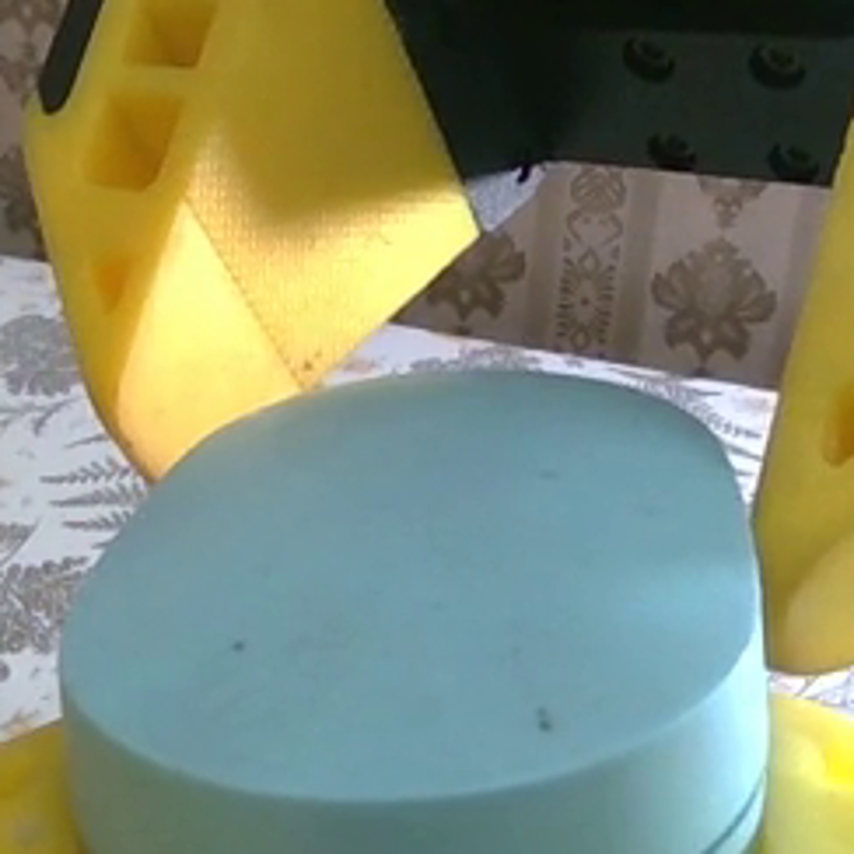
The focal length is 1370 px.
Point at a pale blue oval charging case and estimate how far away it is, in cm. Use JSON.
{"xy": [421, 719], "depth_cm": 7.0}
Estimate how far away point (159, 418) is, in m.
0.12
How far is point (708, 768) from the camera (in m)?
0.07
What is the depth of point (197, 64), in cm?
13.8
